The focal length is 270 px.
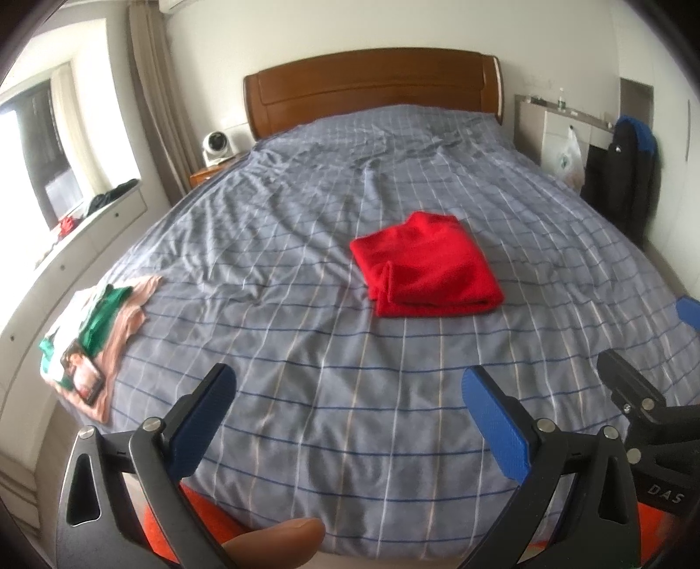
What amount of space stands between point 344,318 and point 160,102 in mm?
2422

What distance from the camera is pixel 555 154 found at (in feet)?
3.89

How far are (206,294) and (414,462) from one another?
0.44m

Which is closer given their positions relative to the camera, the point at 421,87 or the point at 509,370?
the point at 509,370

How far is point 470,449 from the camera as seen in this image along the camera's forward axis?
0.23 m

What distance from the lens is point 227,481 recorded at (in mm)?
231

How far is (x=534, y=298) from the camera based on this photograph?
1.193ft

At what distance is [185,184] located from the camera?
6.251 ft

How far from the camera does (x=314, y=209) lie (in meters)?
0.66

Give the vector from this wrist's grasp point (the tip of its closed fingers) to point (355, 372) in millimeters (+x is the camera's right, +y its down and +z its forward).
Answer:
(9, 65, 188)

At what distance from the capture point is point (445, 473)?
0.22 m

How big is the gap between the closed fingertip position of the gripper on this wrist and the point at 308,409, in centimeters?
19.4

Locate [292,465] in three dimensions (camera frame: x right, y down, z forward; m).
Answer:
(-0.060, 0.189, 0.245)

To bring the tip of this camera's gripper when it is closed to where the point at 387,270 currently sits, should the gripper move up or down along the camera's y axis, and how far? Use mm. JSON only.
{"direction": "up", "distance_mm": 63}

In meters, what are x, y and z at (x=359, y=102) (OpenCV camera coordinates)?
(0.081, -1.254, 1.499)

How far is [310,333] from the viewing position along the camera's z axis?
369 mm

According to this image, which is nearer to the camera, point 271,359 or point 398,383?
point 398,383

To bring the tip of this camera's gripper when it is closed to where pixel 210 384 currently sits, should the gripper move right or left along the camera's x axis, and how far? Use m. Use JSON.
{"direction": "left", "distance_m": 0.050}

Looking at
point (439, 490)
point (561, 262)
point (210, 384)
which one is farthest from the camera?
point (561, 262)

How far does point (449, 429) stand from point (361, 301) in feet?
0.75

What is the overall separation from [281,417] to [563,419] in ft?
1.11

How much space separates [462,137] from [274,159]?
3.188 ft

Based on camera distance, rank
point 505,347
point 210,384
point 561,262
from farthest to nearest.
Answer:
point 561,262, point 505,347, point 210,384

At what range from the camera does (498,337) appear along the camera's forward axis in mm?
321

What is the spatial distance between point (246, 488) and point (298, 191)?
770 millimetres

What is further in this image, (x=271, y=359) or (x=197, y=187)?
(x=197, y=187)

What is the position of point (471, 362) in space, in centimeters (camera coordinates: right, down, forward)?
(15.3, 8.9, 30.2)
